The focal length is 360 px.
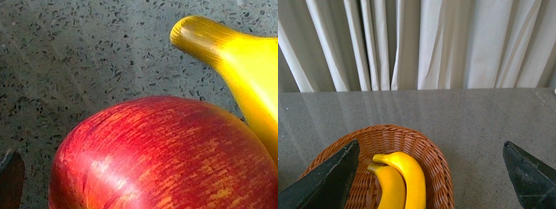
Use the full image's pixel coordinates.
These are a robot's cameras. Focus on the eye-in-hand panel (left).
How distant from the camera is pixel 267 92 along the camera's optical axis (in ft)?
0.447

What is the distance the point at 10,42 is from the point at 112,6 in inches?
2.19

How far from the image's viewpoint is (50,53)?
17.6 cm

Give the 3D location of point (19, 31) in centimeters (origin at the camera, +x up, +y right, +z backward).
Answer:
(3.8, -6.1, -18.1)

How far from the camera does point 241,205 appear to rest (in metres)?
0.084

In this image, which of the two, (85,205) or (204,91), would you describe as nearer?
(85,205)

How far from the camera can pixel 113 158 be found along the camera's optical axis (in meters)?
0.089

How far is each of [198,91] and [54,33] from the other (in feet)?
0.255

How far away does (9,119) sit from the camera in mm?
167

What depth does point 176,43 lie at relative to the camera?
0.526ft

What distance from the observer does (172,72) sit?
0.171m

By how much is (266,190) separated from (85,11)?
0.131m

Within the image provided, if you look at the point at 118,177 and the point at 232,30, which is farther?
the point at 232,30

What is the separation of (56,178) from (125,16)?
0.339ft

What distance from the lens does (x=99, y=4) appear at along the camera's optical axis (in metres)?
0.184

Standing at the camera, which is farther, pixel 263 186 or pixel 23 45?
pixel 23 45

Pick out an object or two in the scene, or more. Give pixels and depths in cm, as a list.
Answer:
- red apple (177, 201): 8.1 cm

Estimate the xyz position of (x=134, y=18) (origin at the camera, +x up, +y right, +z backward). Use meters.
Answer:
(0.044, -0.003, -0.180)
